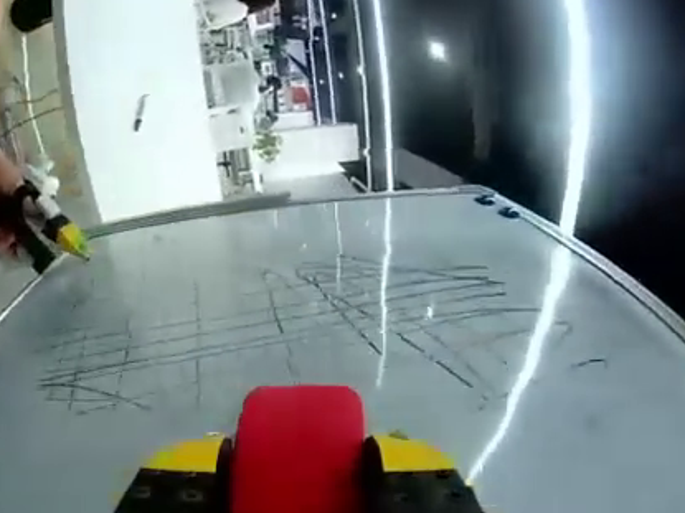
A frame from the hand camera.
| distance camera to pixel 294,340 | 19.6 cm. |
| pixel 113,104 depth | 51.8 cm. |
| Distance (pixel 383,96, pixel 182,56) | 357.8 cm. |
